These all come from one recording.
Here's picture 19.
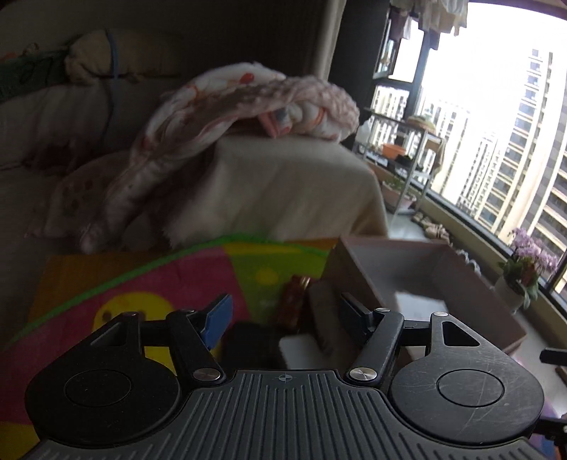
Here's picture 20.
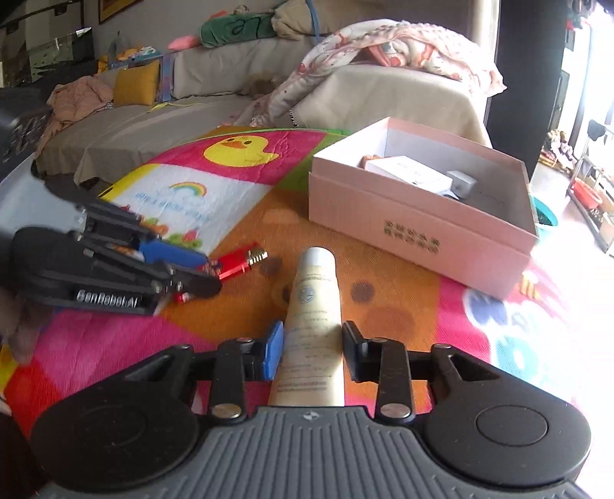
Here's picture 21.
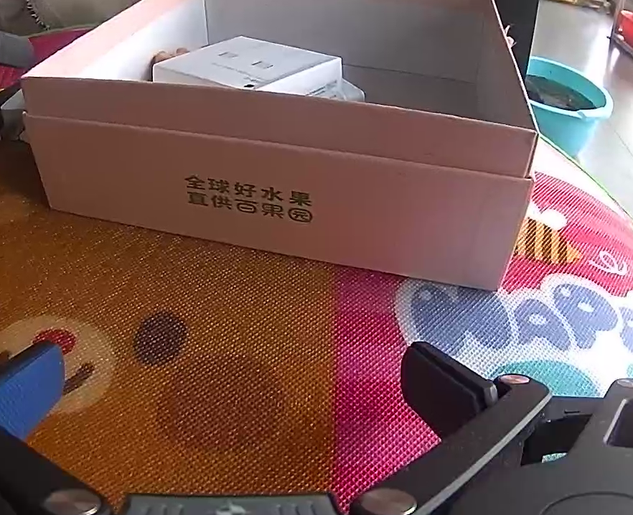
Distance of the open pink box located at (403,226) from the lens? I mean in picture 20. 21.9 cm.
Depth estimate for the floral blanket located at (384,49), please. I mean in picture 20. 39.4 cm.
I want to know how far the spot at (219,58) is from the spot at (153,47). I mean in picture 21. 6.6 cm.
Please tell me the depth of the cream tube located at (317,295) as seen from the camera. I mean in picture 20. 15.8 cm.
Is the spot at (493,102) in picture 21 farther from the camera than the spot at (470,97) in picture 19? No.
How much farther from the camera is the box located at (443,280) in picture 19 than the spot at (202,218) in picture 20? 6.8 cm.
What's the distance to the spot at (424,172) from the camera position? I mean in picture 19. 197.5 cm.
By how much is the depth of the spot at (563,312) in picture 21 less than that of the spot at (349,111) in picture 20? 26.8 cm.
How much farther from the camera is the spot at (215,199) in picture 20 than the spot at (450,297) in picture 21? 10.9 cm.
